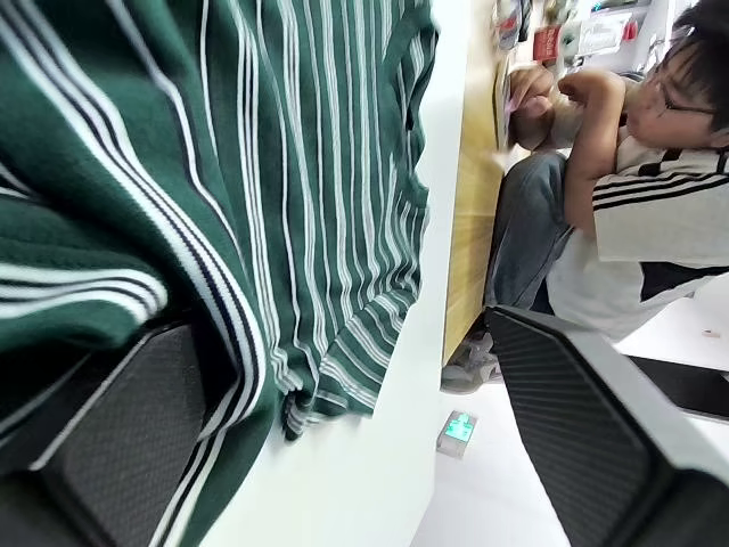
1. the depth at the spot at (665, 111)?
575 mm
2. closest to cam between the spot at (490, 21) and the spot at (636, 258)?
the spot at (490, 21)
3. i need the depth for the spot at (507, 89)
673 mm
4. Distance, the spot at (490, 21) to the spot at (546, 321)?
619 mm
5. Which sits closer to the camera, the spot at (546, 321) or the spot at (414, 263), in this frame?
the spot at (546, 321)
6. What depth does the camera see the spot at (365, 305) at?
269 mm
